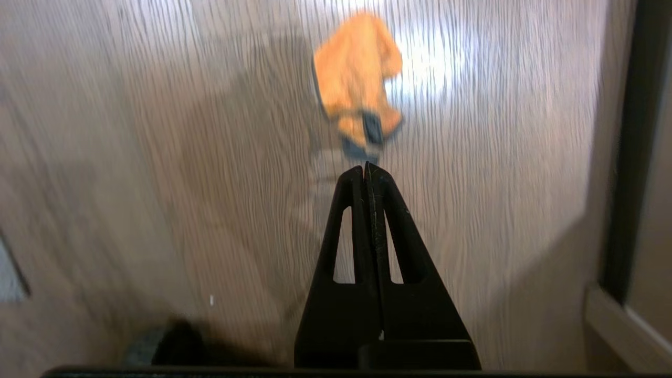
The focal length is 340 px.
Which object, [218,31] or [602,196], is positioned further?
[602,196]

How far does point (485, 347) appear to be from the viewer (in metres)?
0.55

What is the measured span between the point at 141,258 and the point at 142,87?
10.39 inches

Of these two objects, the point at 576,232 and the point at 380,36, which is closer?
the point at 380,36

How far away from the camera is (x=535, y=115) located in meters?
0.42

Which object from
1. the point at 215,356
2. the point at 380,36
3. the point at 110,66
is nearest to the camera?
the point at 380,36

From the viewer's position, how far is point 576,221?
0.47 m

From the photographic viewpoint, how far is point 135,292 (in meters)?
0.55

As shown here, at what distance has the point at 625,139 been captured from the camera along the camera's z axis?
41.2 cm

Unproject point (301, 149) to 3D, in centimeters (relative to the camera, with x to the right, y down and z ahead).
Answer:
(-4.3, -5.2, 45.2)

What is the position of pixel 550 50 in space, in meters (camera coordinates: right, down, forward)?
(0.267, -0.169, 0.399)

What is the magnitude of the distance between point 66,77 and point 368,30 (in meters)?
0.40

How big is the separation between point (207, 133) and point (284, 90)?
0.12 meters

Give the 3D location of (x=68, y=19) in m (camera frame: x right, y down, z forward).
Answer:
(-0.329, -0.211, 0.414)

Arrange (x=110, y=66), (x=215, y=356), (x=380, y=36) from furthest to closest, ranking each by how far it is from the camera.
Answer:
(x=215, y=356) > (x=110, y=66) > (x=380, y=36)

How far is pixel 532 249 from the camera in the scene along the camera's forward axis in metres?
0.49

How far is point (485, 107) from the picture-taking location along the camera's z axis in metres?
0.42

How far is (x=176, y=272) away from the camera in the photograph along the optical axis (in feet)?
1.74

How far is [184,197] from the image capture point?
0.48 m

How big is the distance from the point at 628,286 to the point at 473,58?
14.30 inches

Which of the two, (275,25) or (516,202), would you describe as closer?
(275,25)

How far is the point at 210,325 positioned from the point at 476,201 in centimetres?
47.2

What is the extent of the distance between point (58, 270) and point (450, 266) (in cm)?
62.9
